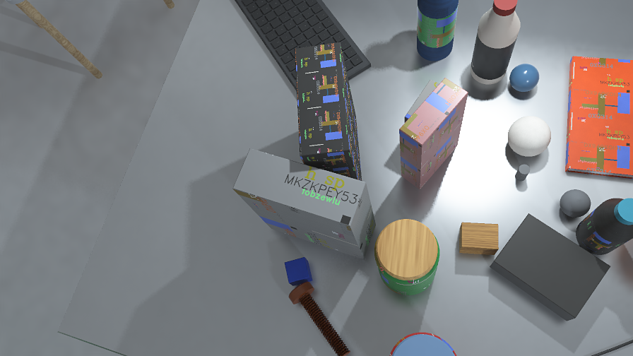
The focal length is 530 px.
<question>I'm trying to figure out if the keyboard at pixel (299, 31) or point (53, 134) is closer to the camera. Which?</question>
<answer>The keyboard at pixel (299, 31)</answer>
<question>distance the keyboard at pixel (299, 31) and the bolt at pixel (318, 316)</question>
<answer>49 centimetres</answer>
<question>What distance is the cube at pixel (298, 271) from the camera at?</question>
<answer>78 centimetres</answer>
